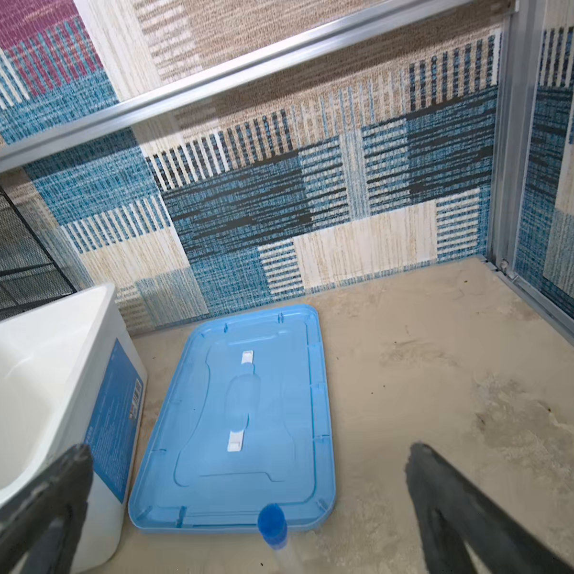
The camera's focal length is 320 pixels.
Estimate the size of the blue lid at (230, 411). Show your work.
True size ≈ 33.6 cm
Endpoints: (229, 316), (232, 531)
Apparent size = √((232 - 229)² + (531 - 316)²) = 215 px
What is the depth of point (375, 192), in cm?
56.5
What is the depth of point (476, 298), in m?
0.498
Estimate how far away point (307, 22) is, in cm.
44.5
